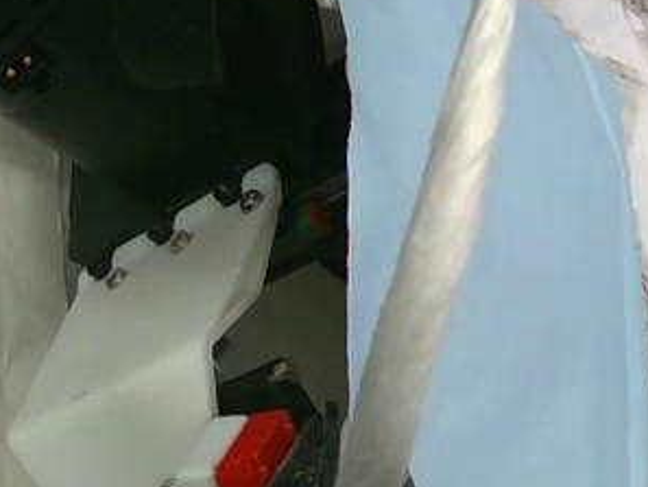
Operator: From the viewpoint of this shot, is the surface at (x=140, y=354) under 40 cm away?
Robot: Yes
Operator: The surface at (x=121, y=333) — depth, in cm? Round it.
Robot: 18
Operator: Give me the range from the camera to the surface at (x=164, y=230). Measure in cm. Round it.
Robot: 20
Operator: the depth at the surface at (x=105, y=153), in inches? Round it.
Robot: 8
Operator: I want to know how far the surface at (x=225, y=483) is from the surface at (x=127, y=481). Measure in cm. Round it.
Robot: 3
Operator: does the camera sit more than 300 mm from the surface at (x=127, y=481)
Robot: No
